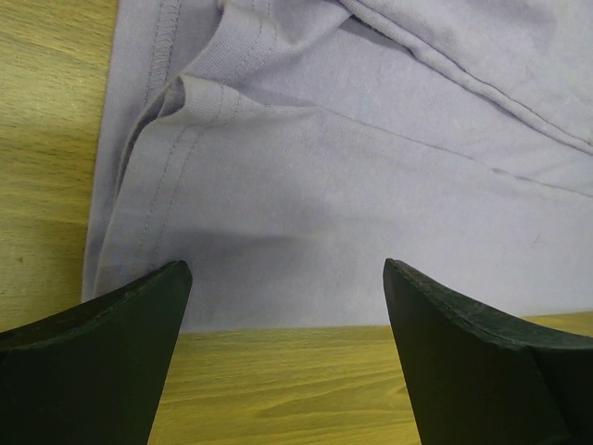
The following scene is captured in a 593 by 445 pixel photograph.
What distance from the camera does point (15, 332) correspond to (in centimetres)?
7.8

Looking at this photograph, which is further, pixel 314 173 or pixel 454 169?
pixel 454 169

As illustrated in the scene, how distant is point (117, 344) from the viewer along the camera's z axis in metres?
0.093

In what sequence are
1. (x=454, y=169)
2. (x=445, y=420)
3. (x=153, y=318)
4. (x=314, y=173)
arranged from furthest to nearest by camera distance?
(x=454, y=169)
(x=314, y=173)
(x=153, y=318)
(x=445, y=420)

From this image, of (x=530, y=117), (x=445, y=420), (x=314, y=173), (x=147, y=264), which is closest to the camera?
(x=445, y=420)

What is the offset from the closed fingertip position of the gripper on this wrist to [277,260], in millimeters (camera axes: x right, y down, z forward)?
(-4, -1, 25)

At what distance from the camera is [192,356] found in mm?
165

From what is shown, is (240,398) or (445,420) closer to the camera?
(445,420)

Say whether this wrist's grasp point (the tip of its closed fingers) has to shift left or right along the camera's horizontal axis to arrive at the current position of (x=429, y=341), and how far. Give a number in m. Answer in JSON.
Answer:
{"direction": "right", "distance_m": 0.042}

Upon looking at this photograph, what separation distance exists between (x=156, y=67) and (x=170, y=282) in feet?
0.264

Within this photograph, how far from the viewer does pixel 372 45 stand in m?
0.174

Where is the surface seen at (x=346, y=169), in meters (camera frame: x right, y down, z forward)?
(0.024, -0.029, 0.182)

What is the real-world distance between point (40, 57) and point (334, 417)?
221mm

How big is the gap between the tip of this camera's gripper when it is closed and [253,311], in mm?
38

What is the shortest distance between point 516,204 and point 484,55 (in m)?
0.106

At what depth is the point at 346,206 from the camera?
0.186 metres

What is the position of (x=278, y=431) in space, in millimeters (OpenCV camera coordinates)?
(-11, 111, 196)

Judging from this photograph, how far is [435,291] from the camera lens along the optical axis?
0.342 feet

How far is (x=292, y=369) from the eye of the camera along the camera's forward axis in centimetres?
19.2

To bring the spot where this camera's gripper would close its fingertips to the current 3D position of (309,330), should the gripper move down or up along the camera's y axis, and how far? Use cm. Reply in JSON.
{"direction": "down", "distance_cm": 3.8}

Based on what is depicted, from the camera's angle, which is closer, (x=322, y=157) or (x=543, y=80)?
(x=322, y=157)

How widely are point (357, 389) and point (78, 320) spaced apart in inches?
6.88

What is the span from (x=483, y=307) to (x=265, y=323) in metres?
0.110

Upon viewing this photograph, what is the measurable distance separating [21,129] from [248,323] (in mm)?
118

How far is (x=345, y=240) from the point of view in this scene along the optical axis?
19.0 centimetres

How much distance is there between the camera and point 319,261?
185 millimetres

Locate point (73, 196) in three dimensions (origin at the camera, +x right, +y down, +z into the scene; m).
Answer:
(-0.083, -0.012, 0.132)
